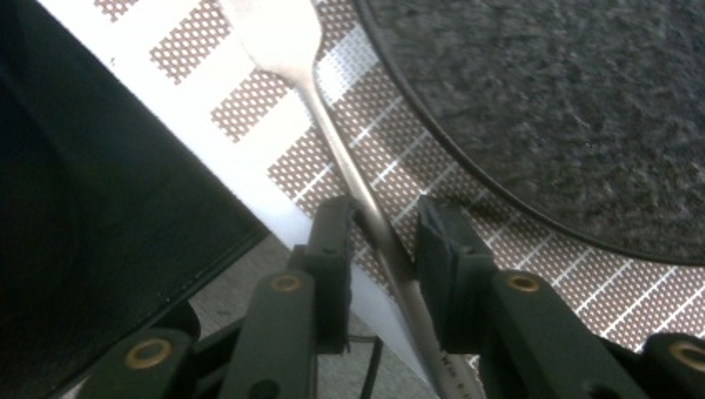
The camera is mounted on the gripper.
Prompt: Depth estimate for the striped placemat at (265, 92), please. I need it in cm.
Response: 10.3

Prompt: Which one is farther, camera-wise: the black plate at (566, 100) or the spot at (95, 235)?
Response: spot at (95, 235)

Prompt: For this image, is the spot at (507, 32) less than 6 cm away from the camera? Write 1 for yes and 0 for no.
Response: 0

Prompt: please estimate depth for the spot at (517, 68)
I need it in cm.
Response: 9.2

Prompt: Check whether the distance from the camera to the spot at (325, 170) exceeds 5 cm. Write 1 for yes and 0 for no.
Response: 1

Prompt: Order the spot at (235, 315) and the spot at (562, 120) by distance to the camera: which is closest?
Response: spot at (562, 120)

